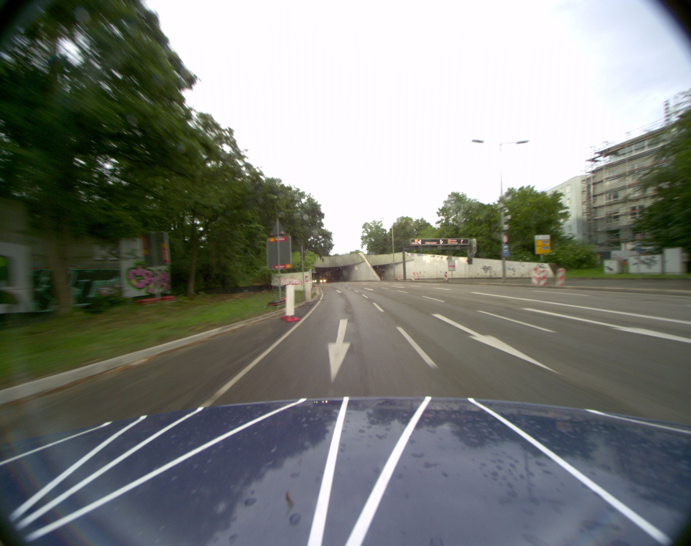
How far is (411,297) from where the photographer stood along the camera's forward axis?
45.9 ft

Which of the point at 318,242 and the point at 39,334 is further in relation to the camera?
the point at 318,242

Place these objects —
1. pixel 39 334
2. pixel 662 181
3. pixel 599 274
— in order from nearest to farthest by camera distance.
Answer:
1. pixel 39 334
2. pixel 662 181
3. pixel 599 274

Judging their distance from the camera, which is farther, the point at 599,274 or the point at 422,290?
the point at 599,274

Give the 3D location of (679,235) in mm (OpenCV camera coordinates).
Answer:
(28669, -3489, 20907)

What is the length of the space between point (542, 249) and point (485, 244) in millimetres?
11982

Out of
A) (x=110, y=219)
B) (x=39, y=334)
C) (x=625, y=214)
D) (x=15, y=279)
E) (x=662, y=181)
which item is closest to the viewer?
(x=39, y=334)

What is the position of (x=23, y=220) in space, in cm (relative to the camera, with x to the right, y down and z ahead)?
(-1141, -196, 856)

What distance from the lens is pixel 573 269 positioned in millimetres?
28592

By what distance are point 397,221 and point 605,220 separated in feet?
147

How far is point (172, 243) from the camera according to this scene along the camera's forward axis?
1724cm

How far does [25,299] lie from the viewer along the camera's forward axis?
8482 millimetres

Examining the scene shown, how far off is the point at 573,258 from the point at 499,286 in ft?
67.5

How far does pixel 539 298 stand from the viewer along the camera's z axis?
420 inches

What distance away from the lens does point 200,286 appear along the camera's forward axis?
18744 mm

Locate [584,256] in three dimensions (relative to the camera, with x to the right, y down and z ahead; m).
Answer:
(28.19, -2.26, 28.80)

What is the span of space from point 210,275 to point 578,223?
62.3 metres

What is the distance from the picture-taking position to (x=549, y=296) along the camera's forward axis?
436 inches

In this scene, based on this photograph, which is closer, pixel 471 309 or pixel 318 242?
pixel 471 309

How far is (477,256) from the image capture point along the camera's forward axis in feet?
133

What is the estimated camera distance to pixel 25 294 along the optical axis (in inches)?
334

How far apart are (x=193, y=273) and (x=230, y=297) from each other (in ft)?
9.57

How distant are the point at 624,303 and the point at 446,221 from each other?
47414 millimetres
